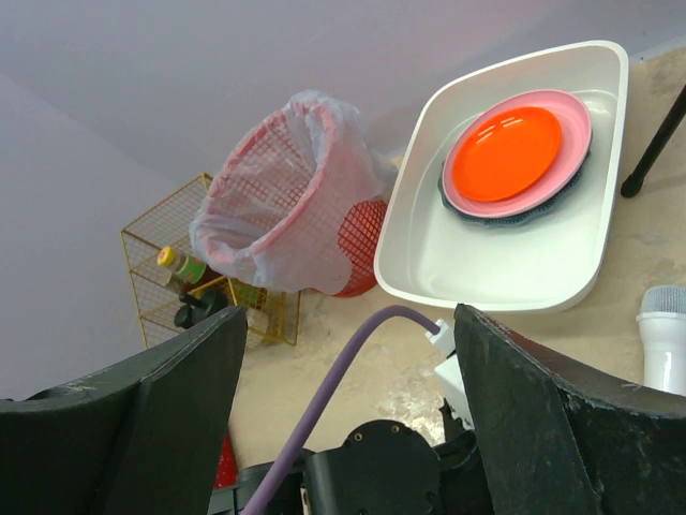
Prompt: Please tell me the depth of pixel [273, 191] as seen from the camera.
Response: about 68.7 centimeters

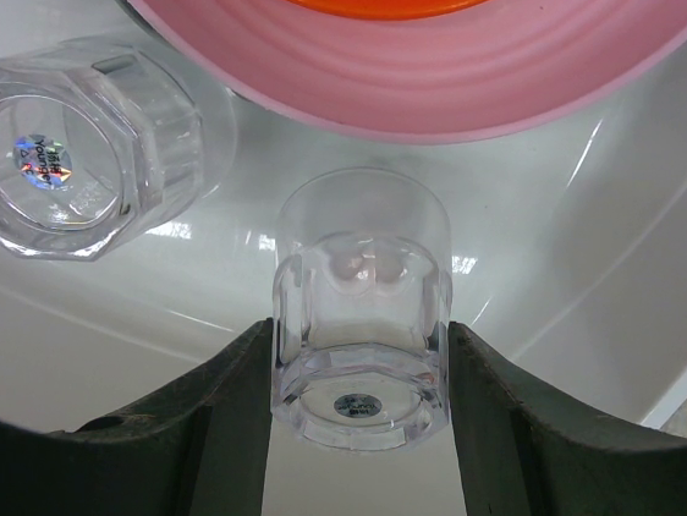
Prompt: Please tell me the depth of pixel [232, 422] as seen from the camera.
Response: about 8.7 centimeters

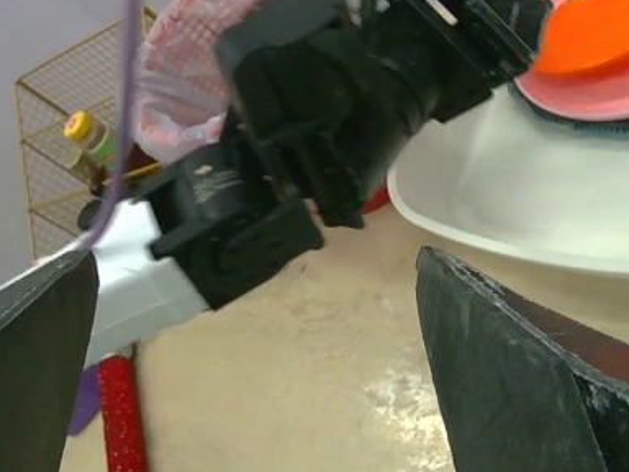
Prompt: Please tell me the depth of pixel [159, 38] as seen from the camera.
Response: about 63.1 centimeters

